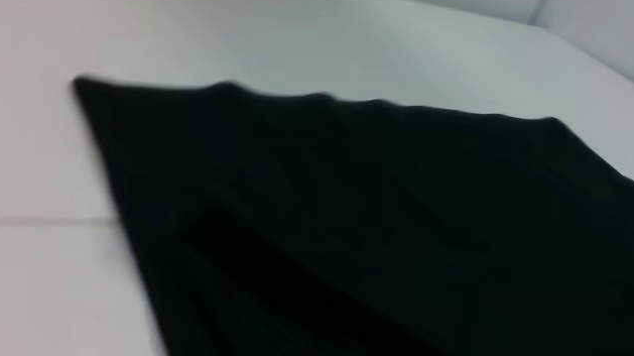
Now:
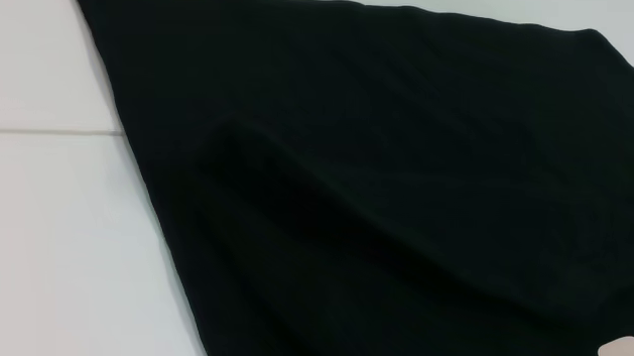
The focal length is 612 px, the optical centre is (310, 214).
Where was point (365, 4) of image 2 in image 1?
[339, 100]
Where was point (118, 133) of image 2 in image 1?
[114, 219]
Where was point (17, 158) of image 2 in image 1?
[18, 242]
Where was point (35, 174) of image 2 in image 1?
[35, 257]
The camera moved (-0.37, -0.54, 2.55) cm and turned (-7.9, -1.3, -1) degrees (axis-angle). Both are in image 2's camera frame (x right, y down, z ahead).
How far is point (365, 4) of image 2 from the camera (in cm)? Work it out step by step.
Same point in image 1: (339, 100)
Lens distortion: small
With the camera's turn undone = (339, 100) rotated by (7.9, 1.3, 1) degrees = (357, 10)
Parallax in x = 357 - 365 = -8 px, too small to triangulate
Depth by eye ≈ 53.1 cm
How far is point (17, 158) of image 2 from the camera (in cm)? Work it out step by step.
Same point in image 1: (18, 242)
Lens distortion: small
With the camera's turn undone = (18, 242) rotated by (7.9, 1.3, 1) degrees = (34, 153)
Parallax in x = 34 - 17 = 17 px
Pixels from centre = 34 - 310 = -276 px
Depth = (focal length · move right - pixels from centre · move ahead) / parallax = (612 · (-0.37) - (-276) · 2.55) / 17 = (-226.44 - (-703.8)) / 17 = 477.36 / 17 = 28.1 cm
